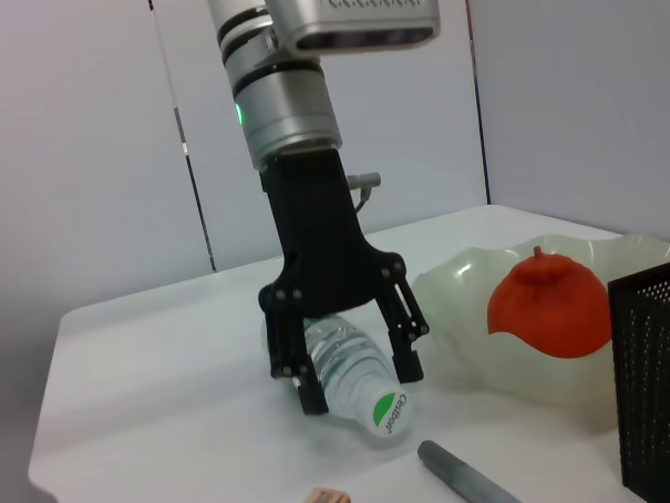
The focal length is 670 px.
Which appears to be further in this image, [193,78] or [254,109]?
[193,78]

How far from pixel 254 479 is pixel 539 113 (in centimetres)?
58.9

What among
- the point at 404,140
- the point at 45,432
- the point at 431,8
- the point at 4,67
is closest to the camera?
the point at 431,8

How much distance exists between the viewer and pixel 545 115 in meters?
0.804

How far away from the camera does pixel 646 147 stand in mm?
667

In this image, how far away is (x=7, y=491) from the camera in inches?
33.80

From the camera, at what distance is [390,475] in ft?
1.247

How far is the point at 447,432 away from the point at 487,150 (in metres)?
0.600

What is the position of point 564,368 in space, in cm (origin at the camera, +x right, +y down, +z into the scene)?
(12.9, 6.6, 37.9)

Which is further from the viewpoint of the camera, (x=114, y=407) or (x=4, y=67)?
(x=4, y=67)

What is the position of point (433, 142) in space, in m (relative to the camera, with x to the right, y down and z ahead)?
(0.136, -0.151, 0.928)

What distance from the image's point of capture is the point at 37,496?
0.437 m

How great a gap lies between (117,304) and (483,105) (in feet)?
1.785

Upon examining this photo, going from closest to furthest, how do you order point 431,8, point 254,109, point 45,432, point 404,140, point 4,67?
1. point 431,8
2. point 254,109
3. point 45,432
4. point 4,67
5. point 404,140

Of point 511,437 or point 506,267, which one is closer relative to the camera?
point 511,437

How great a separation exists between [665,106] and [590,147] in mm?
115

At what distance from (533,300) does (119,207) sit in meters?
0.551

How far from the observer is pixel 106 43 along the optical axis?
0.788 meters

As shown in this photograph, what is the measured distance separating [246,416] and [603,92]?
1.635 feet

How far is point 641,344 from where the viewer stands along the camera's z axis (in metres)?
0.298

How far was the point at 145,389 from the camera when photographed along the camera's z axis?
1.817ft

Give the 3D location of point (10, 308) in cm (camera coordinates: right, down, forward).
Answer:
(-39.1, 6.9, 81.6)

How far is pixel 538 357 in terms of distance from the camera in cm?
38.3
